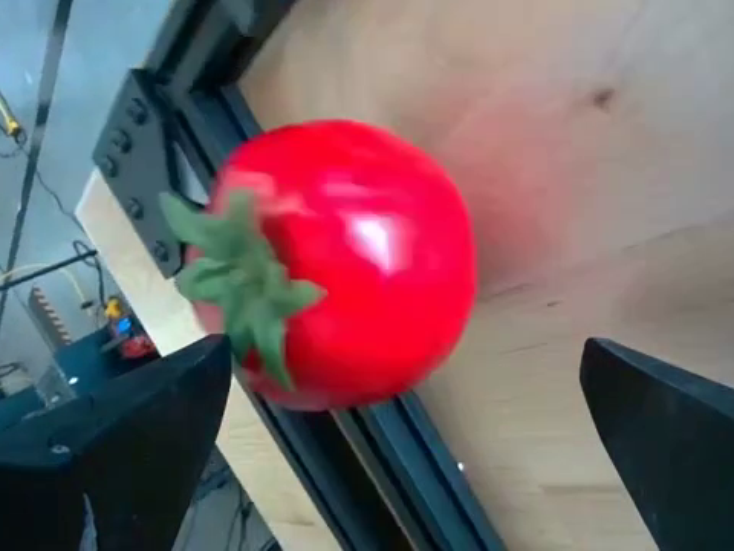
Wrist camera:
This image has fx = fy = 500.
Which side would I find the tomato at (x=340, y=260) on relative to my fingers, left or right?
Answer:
left
